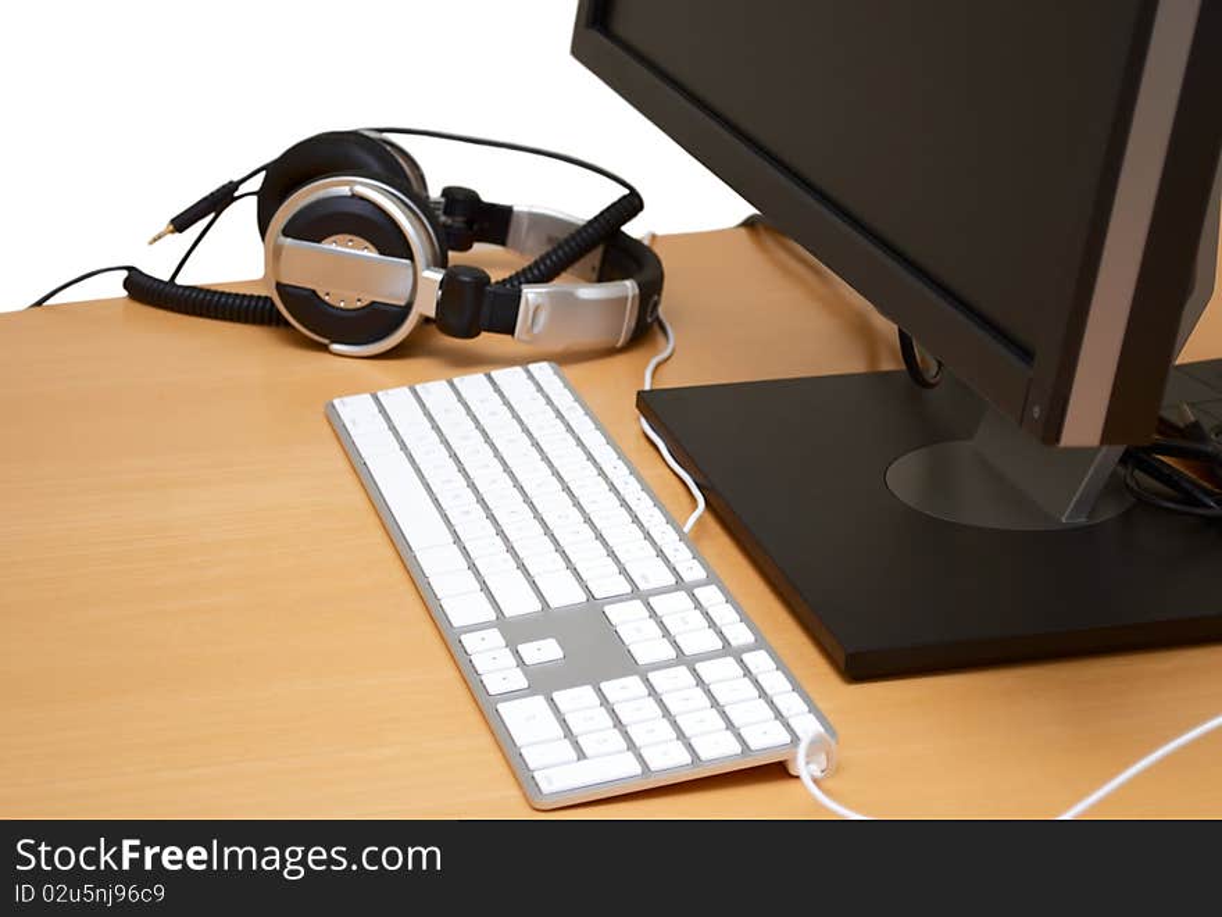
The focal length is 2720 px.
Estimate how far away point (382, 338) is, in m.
1.342
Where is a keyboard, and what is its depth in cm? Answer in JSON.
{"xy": [568, 588], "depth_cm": 112.6}
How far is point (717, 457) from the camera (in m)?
1.219
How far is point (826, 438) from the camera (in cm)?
123.3
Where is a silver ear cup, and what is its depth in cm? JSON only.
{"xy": [352, 264], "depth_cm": 132.8}
